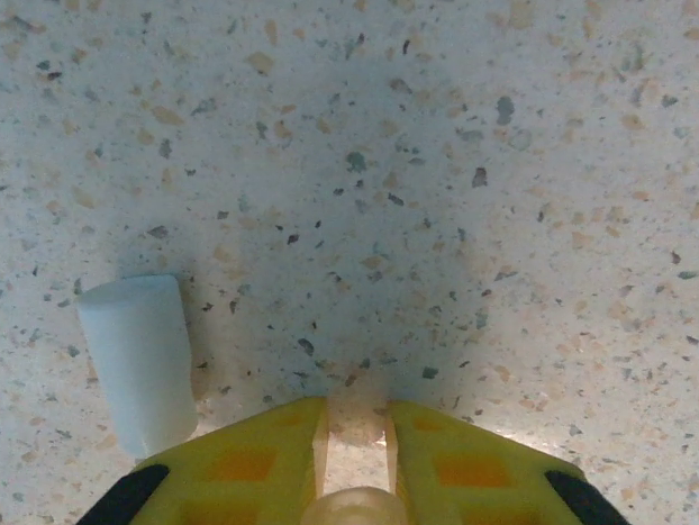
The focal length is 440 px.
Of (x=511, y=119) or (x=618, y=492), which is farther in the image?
(x=618, y=492)

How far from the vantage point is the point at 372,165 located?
0.078m

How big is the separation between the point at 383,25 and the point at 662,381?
0.088m

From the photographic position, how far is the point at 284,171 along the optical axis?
3.08 inches

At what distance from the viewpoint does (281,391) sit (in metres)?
0.092

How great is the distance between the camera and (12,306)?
0.088 meters

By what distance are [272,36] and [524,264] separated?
0.060m

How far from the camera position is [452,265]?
3.25 inches

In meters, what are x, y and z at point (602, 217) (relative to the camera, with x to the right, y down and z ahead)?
(0.046, -0.008, 0.079)

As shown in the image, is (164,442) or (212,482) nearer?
(212,482)

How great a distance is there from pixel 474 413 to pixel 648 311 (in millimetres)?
40

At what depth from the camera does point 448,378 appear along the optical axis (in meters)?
0.090

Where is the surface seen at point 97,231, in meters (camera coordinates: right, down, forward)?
(-0.048, -0.006, 0.082)

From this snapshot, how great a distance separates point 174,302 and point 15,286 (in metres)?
0.034

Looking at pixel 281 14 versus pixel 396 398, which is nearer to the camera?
pixel 281 14

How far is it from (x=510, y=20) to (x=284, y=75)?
0.125ft

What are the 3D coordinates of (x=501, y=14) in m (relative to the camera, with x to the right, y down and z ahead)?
(0.025, -0.040, 0.070)

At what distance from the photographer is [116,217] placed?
82 mm

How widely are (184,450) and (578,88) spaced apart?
8.7 centimetres

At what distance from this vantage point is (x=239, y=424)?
0.077m

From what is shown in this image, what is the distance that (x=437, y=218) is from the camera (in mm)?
80
